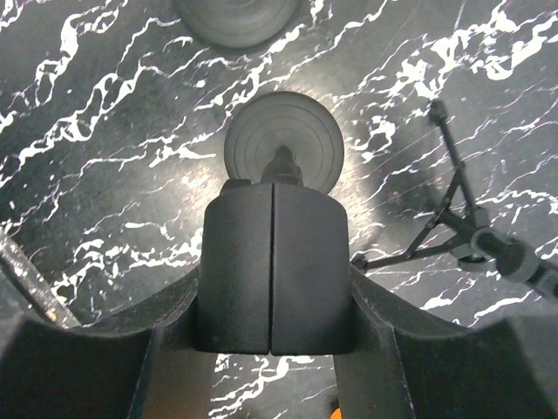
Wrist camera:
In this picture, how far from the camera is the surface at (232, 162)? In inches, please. 12.5
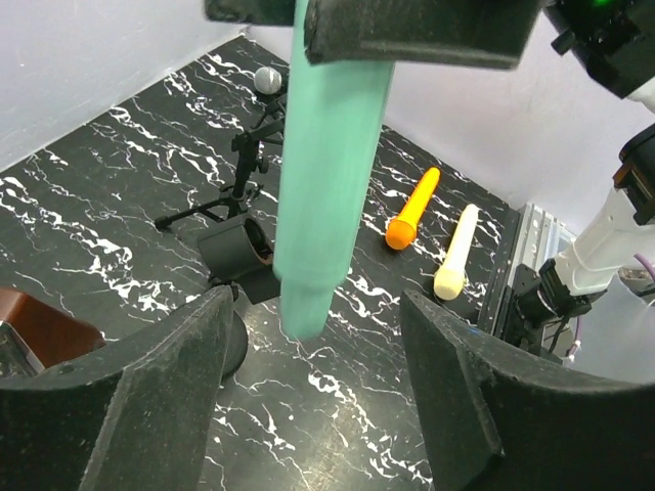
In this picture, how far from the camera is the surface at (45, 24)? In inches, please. 19.2
